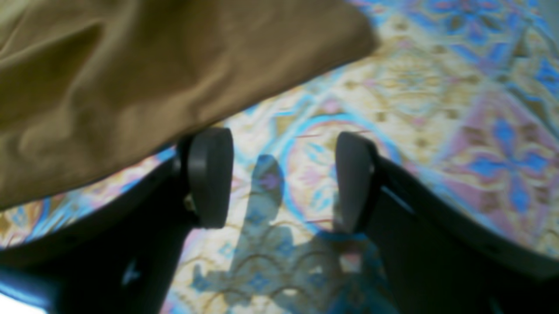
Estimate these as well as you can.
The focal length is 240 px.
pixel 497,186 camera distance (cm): 16.8
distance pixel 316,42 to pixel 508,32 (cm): 15.5
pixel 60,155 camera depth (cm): 16.7
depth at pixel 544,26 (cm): 18.9
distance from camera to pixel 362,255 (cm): 16.0
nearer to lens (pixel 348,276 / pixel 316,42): pixel 348,276
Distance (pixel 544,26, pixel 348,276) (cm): 25.3
